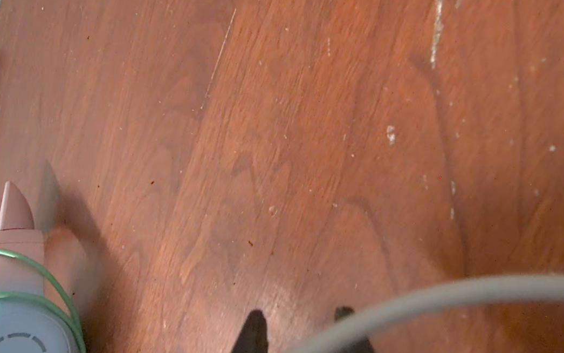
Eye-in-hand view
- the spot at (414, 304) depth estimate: 119 millimeters
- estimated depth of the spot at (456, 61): 109 millimeters
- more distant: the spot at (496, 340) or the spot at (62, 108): The spot at (62, 108)
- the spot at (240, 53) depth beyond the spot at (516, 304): 75 millimeters
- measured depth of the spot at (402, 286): 122 millimeters
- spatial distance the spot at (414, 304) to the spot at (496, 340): 23 millimeters
